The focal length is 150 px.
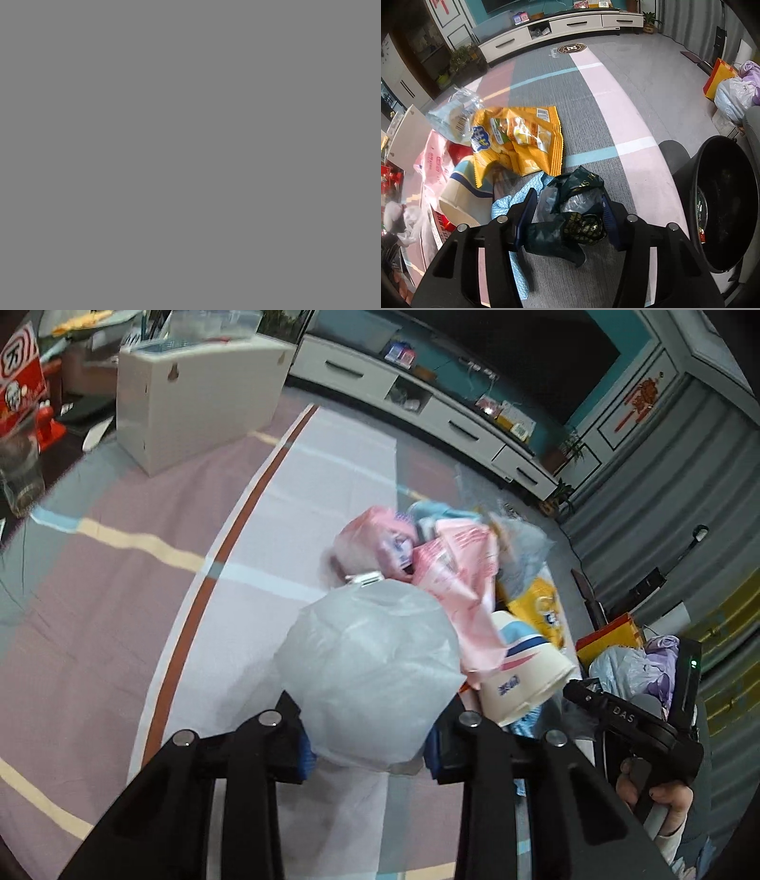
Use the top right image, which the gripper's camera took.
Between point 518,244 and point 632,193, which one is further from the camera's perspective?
point 632,193

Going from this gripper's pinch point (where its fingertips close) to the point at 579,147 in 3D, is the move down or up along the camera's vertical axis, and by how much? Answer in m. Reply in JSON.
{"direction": "up", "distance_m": 0.045}

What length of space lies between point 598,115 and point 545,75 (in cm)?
16.6

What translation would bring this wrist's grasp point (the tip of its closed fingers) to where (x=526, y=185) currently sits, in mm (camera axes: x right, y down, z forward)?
(-49, -1, 29)

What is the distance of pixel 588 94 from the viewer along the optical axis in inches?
8.89

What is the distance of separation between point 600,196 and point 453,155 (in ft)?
0.653

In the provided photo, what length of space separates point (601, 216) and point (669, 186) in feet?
0.345

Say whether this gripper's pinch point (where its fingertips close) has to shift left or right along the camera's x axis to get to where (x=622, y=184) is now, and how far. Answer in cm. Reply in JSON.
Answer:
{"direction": "right", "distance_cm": 5.8}

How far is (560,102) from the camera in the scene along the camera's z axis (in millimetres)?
228

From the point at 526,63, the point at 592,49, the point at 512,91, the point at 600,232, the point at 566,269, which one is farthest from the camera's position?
the point at 592,49

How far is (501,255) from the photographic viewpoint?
47mm

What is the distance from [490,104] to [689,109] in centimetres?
103.2

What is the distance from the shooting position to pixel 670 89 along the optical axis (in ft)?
2.479

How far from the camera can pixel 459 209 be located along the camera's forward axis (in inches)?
3.68

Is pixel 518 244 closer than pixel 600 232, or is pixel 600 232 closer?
pixel 518 244

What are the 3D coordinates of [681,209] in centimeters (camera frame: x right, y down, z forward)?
(13.0, 6.4, 12.3)

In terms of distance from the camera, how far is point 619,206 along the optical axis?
8.8 cm

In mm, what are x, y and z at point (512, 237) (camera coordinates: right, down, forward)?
(-30, 44, 64)

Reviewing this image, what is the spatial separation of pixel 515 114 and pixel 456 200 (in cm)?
10.6

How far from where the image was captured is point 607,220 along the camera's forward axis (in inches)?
3.42

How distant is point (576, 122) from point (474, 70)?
170.7 centimetres

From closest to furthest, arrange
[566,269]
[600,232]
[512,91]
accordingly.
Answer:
[600,232] < [566,269] < [512,91]

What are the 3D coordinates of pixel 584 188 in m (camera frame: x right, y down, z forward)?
(0.011, 0.024, 0.100)

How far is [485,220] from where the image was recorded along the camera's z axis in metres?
0.128

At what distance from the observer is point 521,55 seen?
1.366 m

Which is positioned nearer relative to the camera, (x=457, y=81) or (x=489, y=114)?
(x=489, y=114)

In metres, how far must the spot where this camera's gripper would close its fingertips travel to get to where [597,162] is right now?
0.058
